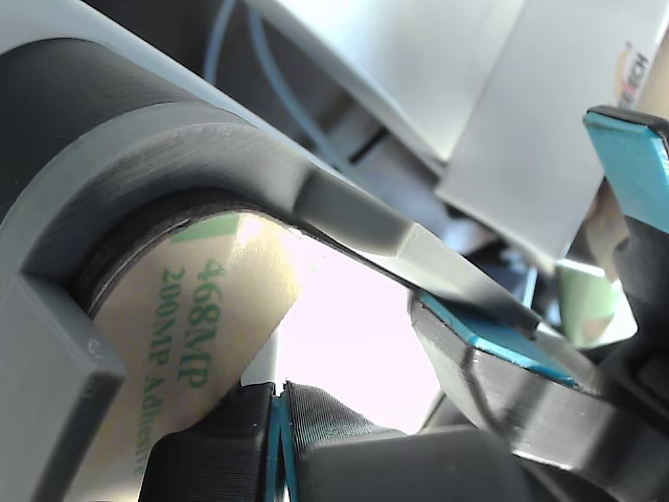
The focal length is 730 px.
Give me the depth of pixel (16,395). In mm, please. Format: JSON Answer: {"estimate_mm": 79}
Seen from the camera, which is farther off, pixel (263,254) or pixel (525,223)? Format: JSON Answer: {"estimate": "pixel (525,223)"}
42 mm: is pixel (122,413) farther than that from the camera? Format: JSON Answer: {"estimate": true}
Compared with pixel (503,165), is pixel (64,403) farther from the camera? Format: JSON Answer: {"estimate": false}
